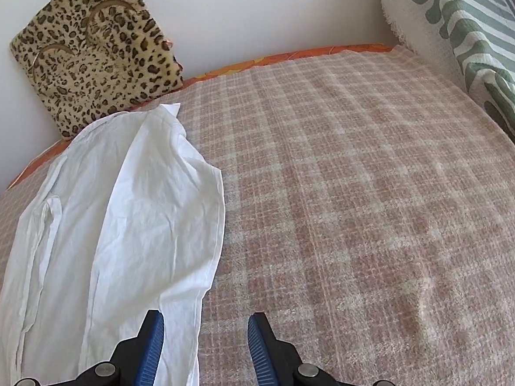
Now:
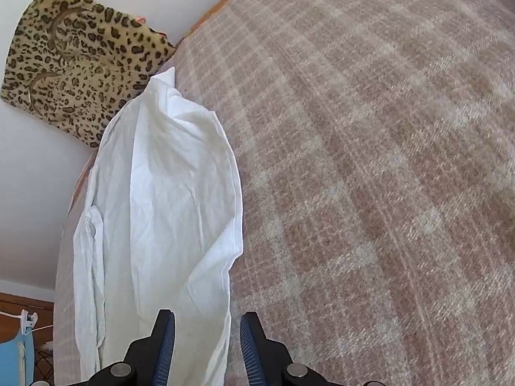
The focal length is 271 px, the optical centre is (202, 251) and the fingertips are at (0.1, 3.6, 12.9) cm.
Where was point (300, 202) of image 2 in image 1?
[266, 265]
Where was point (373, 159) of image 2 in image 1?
[327, 252]
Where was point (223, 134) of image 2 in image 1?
[222, 192]
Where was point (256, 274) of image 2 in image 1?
[217, 307]
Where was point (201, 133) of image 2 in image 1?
[199, 181]
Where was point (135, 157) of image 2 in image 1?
[123, 171]
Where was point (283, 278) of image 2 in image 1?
[239, 315]
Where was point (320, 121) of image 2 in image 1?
[298, 212]
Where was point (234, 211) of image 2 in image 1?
[213, 255]
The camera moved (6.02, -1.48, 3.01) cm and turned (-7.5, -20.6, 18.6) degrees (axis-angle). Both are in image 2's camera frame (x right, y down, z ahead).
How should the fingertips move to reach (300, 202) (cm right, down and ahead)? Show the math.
Same point in image 1: (266, 265)
Lens distortion: small
Without the rotation = (266, 265) rotated by (7.5, 20.6, -18.6) degrees = (378, 186)
Parallax in x = 378 - 300 = 78 px
Pixels from centre = 378 - 202 = 176 px
Depth = (focal length * move right - pixels from centre * move ahead) / parallax = (271 * 6.02 - 176 * 3.01) / 78 = (1631.42 - 529.76) / 78 = 1101.66 / 78 = 14.1 cm
Right of the camera: about 5.5 cm
Down from the camera: about -2.7 cm
From the fingertips = (right, down, depth) - fingertips = (5.5, -2.7, 14.1) - (0.1, 3.6, 12.9) = (5.4, -6.3, 1.2) cm
Between the fingers? no
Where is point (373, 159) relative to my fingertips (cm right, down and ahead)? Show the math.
Same point in image 1: (327, 252)
Lens distortion: too large to triangulate
Depth by eye: about 11.6 cm
Right of the camera: about 9.0 cm
Down from the camera: about -4.8 cm
From the fingertips = (right, down, depth) - fingertips = (9.0, -4.8, 11.6) - (0.1, 3.6, 12.9) = (8.9, -8.4, -1.3) cm
Between the fingers? no
